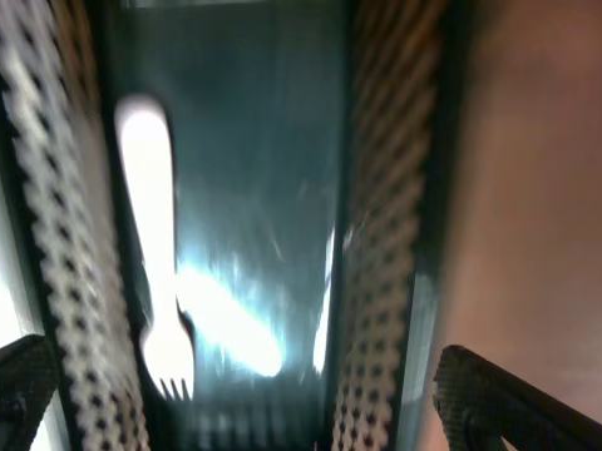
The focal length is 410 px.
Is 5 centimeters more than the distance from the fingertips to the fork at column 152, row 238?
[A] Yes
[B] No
B
